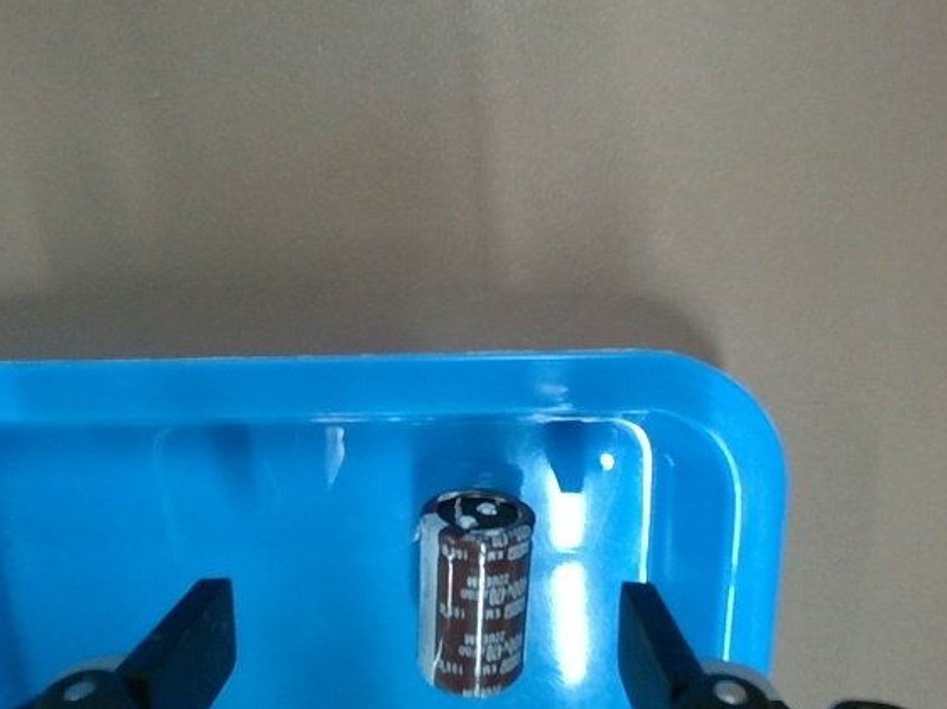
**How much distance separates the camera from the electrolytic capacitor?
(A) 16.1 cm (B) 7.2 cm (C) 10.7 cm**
A

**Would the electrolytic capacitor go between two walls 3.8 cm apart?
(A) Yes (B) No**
A

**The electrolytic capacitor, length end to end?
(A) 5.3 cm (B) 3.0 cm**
A

